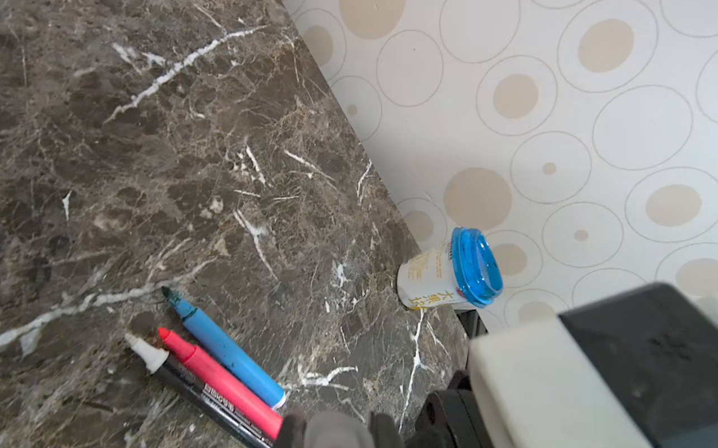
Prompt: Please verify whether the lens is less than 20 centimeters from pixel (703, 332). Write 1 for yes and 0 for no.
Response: 1

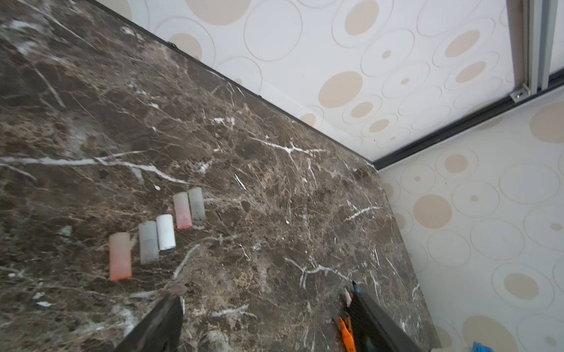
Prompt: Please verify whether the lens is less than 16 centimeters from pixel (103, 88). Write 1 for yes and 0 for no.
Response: 0

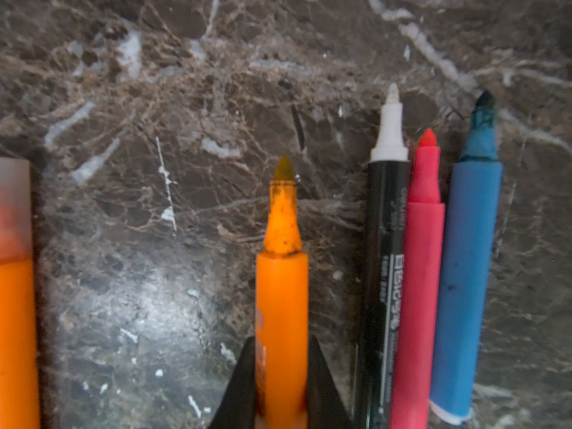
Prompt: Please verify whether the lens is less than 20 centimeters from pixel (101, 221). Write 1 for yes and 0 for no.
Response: 1

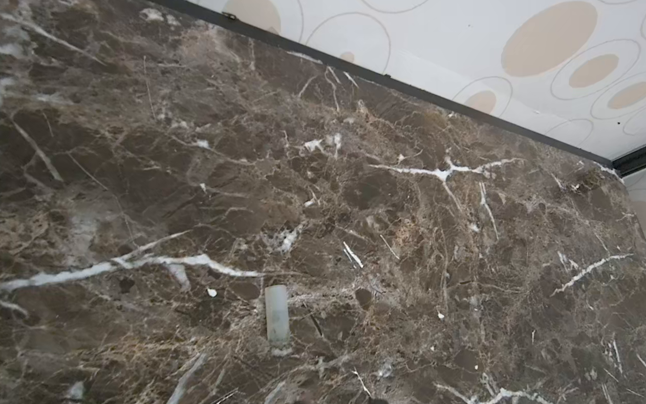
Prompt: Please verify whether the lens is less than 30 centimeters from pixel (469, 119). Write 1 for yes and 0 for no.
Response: 0

